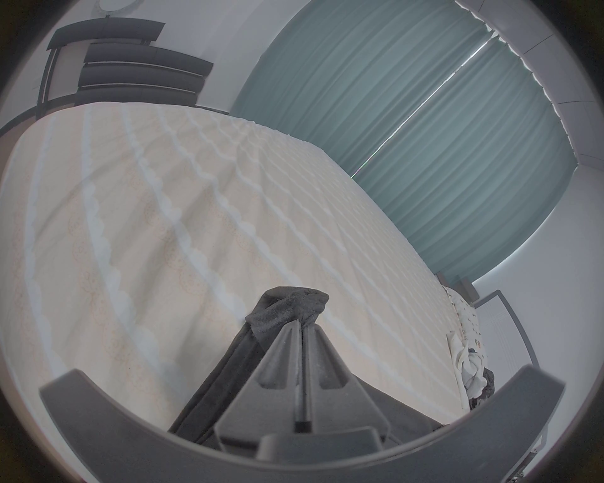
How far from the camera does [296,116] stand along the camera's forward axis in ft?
4.43

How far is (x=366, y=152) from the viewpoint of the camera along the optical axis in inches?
49.39

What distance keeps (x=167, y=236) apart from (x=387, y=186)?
1545 millimetres

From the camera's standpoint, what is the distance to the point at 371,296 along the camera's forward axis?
0.934 feet

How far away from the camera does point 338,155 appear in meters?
1.36

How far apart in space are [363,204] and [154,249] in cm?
76.5

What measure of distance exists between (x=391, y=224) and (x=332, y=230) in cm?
76.9

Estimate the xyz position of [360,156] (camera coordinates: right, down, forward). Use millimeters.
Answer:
(522, -738, 1286)

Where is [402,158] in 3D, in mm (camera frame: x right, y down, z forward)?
(845, -694, 1147)

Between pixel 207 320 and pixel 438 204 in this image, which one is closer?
pixel 207 320

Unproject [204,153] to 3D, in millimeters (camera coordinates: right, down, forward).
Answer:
(-170, -154, 240)

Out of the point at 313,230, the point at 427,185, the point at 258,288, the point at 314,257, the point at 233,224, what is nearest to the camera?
the point at 258,288

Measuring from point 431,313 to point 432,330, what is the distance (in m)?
0.11

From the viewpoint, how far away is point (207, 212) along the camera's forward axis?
0.17 m

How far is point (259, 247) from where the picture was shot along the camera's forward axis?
0.20m

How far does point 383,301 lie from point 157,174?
0.43 metres

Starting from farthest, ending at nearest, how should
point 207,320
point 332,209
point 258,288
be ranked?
point 332,209
point 258,288
point 207,320

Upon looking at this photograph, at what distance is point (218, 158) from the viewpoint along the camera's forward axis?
0.836 ft

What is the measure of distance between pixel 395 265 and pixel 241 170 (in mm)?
516

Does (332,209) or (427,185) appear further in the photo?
(427,185)

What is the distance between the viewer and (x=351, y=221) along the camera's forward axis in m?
0.46

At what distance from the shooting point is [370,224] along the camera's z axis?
579 mm

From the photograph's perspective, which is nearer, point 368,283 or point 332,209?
point 368,283
